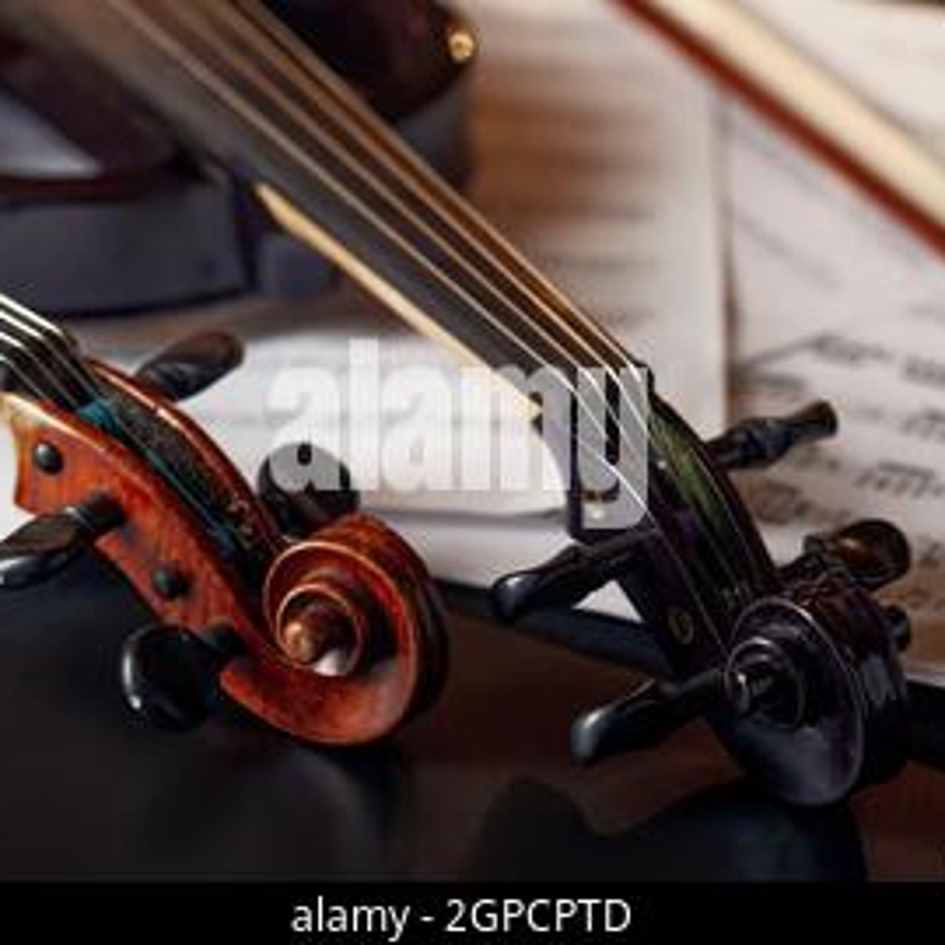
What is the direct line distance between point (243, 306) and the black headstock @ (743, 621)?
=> ~27.6 centimeters
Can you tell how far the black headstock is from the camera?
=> Close to 89.8 centimeters.
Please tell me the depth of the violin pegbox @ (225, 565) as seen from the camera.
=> Looks like 93.0 centimeters.
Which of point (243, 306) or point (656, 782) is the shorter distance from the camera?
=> The closer one is point (656, 782).
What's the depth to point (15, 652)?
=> 98.2 centimeters or so.
